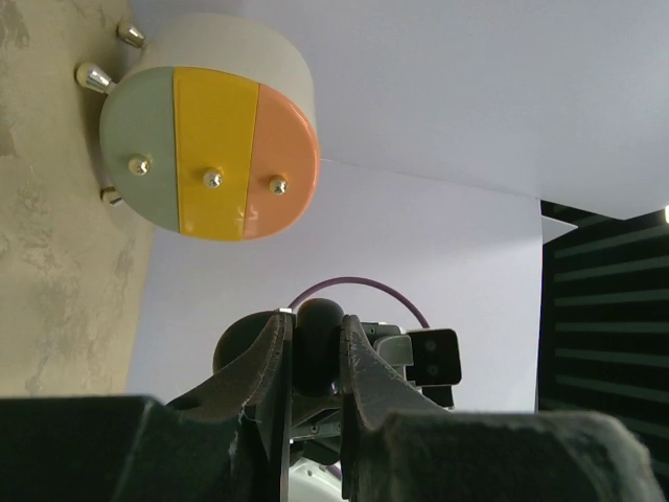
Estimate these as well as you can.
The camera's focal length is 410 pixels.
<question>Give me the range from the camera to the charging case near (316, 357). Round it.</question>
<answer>roughly 14cm</answer>
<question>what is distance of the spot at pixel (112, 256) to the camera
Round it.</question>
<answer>roughly 57cm</answer>
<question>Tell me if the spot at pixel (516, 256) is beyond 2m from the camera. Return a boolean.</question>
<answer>false</answer>
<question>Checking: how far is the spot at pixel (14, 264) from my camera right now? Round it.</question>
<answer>roughly 33cm</answer>
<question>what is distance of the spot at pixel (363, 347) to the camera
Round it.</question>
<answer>roughly 11cm</answer>
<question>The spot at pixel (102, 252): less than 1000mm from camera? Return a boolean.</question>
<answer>true</answer>
